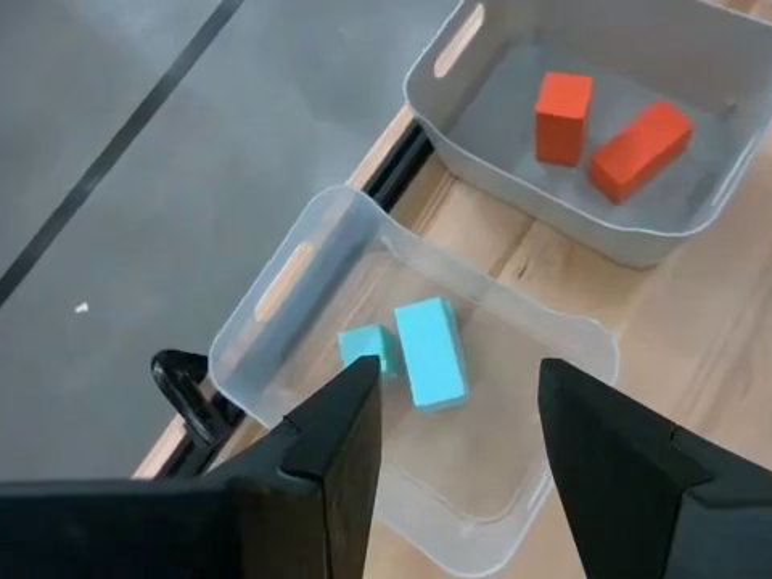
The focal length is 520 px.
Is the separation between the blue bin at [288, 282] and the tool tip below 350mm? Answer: yes
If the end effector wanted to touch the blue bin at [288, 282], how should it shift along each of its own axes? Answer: left: 97mm, down: 47mm, forward: 209mm
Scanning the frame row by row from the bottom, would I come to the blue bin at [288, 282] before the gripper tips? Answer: no
